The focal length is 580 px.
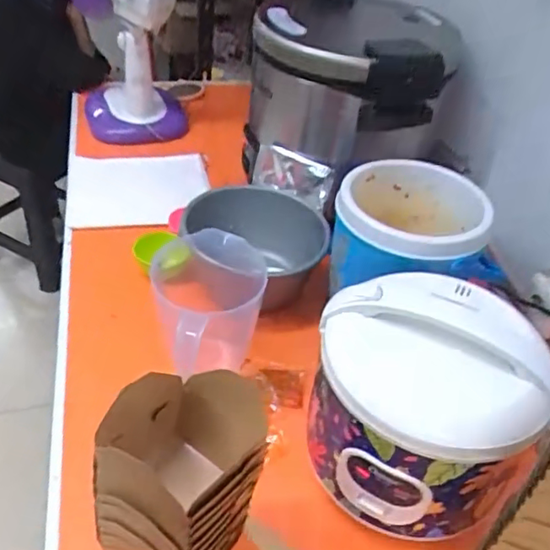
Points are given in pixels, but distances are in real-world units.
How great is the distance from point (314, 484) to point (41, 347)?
5.668 ft

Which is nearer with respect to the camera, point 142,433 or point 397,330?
point 142,433

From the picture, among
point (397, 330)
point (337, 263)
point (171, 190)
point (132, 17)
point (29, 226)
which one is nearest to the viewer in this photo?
point (397, 330)

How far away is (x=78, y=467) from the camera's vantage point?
4.410ft

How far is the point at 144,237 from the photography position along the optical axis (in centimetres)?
106.3

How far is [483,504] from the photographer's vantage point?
24.68 inches

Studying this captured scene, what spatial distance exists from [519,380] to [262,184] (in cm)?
60.2

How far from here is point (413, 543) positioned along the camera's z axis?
2.219 ft

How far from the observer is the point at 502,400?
0.604 meters

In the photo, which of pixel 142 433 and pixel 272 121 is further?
pixel 272 121

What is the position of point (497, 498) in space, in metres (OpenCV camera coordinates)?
(0.237, 0.238, 0.621)

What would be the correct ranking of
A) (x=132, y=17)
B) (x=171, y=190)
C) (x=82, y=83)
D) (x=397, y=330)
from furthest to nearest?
(x=82, y=83) > (x=171, y=190) > (x=132, y=17) > (x=397, y=330)

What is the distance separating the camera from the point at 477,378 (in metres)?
0.605

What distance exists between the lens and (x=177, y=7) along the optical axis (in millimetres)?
1621

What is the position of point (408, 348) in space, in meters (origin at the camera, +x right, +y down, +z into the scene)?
(0.143, 0.079, 0.625)

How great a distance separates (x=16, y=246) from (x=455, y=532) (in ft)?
5.857

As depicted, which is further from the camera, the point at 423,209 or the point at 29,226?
the point at 29,226

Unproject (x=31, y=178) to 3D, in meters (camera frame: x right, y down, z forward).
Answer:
(-0.760, -0.302, 1.822)

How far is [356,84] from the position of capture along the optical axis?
0.850m

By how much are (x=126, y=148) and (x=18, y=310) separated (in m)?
1.128

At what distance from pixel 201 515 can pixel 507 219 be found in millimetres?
778

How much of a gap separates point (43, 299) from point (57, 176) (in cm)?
52.8

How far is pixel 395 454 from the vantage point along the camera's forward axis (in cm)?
57.3
